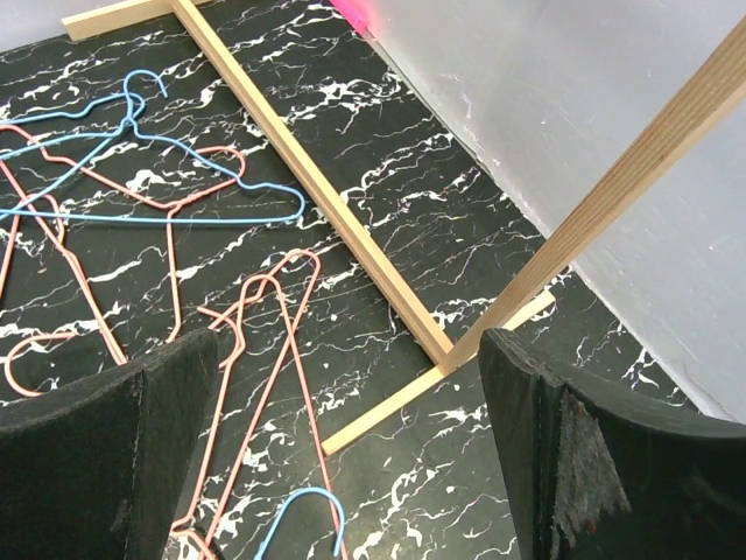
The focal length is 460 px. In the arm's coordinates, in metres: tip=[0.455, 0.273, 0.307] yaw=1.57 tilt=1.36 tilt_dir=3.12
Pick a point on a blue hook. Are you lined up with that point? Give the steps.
Blue hook: at (328, 495)
Spot straight below the gripper: (327, 450)
Offset right in the image ~ 0.002 m
Offset up in the image ~ -0.033 m
Image right, in the arm's axes = (cos(yaw), sin(yaw)) = (cos(1.57), sin(1.57)) = (0.001, 1.000)
Image up, in the arm's axes = (-sin(yaw), cos(yaw)) = (-1.000, 0.001)
Move = offset right * image right + offset up * image up = 0.002 * (0.001, 1.000) + (-0.033) * (-1.000, 0.001) = (0.033, 0.002) m
Goal = tip + move = (0.455, 0.273) + (0.033, 0.002) = (0.488, 0.275) m
Length of the move = sqrt(0.033**2 + 0.002**2) = 0.033 m
Lined up (within 0.02 m)? 0.033 >= 0.02, so no
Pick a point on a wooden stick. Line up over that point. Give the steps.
Wooden stick: at (434, 376)
Spot straight below the gripper: (327, 450)
Offset right in the image ~ 0.094 m
Offset up in the image ~ 0.064 m
Image right, in the arm's axes = (cos(yaw), sin(yaw)) = (cos(1.57), sin(1.57)) = (0.001, 1.000)
Image up, in the arm's axes = (-sin(yaw), cos(yaw)) = (-1.000, 0.001)
Move = offset right * image right + offset up * image up = 0.094 * (0.001, 1.000) + 0.064 * (-1.000, 0.001) = (-0.064, 0.094) m
Goal = tip + move = (0.455, 0.273) + (-0.064, 0.094) = (0.391, 0.367) m
Length of the move = sqrt((-0.064)**2 + 0.094**2) = 0.114 m
Lined up to begin with (within 0.02 m)? 0.114 >= 0.02, so no
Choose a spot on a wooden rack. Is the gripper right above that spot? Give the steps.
Wooden rack: at (711, 93)
Spot straight below the gripper: (327, 450)
Offset right in the image ~ 0.098 m
Offset up in the image ~ 0.052 m
Image right, in the arm's axes = (cos(yaw), sin(yaw)) = (cos(1.57), sin(1.57)) = (0.001, 1.000)
Image up, in the arm's axes = (-sin(yaw), cos(yaw)) = (-1.000, 0.001)
Move = offset right * image right + offset up * image up = 0.098 * (0.001, 1.000) + 0.052 * (-1.000, 0.001) = (-0.052, 0.098) m
Goal = tip + move = (0.455, 0.273) + (-0.052, 0.098) = (0.403, 0.371) m
Length of the move = sqrt((-0.052)**2 + 0.098**2) = 0.111 m
Lined up (within 0.02 m)? 0.111 >= 0.02, so no
